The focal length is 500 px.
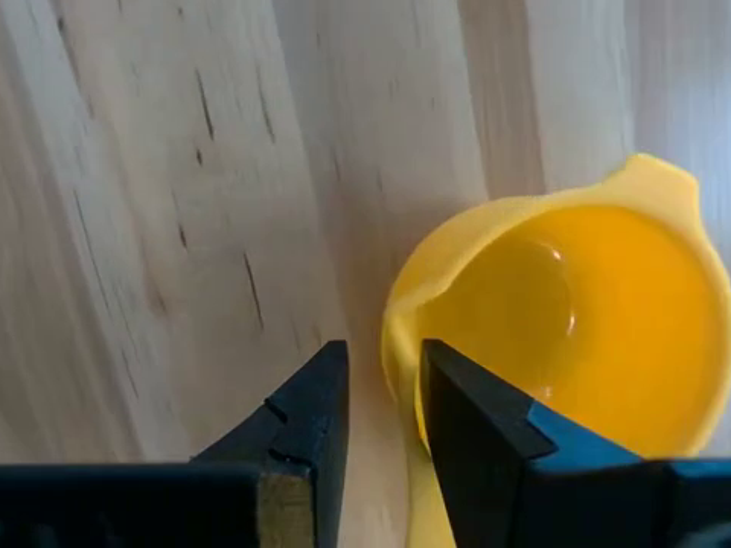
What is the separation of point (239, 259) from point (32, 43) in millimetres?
65

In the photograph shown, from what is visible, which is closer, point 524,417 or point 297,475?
point 297,475

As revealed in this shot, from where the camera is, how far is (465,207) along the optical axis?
0.431 feet

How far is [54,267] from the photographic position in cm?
11.3

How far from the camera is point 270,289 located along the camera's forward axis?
12.4 centimetres

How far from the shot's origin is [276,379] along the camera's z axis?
12.9cm

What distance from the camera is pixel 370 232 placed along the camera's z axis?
0.127 meters

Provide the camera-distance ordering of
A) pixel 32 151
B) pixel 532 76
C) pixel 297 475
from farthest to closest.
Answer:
pixel 532 76
pixel 32 151
pixel 297 475

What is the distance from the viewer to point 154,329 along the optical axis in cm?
12.0

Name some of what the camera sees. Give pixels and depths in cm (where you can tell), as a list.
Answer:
- handle root [425, 495]
- yellow measuring cup [577, 326]: 13.4 cm

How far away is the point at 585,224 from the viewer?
118 millimetres

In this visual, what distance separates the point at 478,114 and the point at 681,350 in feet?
0.237

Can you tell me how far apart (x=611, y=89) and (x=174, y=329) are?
13.0 cm

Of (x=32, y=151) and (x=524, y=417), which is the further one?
(x=32, y=151)

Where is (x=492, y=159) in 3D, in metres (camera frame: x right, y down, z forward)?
(0.033, -0.030, 0.130)

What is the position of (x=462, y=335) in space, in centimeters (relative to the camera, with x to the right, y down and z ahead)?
(2.5, 1.6, 13.2)

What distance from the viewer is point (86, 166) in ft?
0.361

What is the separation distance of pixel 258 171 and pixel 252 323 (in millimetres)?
38
